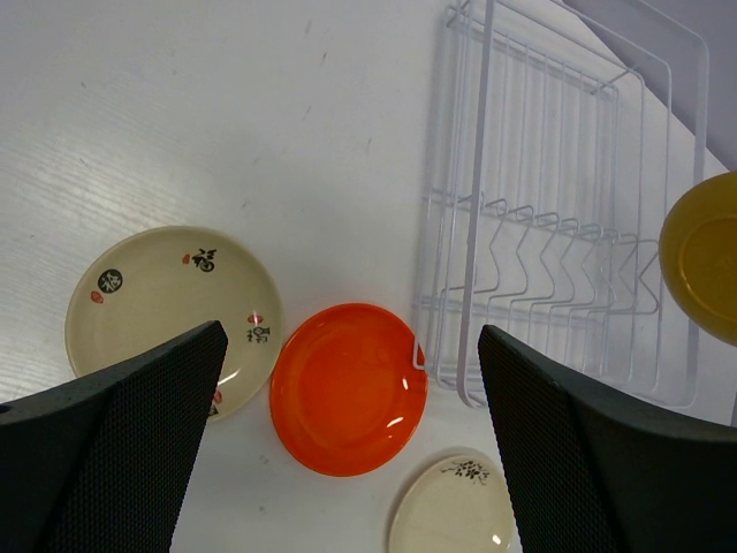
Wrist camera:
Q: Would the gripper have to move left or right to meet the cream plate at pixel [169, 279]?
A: left
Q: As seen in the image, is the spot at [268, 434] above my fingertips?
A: no
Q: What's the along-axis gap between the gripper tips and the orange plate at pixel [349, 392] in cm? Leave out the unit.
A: 9.6
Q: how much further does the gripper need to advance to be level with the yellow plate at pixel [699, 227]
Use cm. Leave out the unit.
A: 20.4
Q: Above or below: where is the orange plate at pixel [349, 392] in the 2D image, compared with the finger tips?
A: below
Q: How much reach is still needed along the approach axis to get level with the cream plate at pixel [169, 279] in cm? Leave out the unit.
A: 13.4
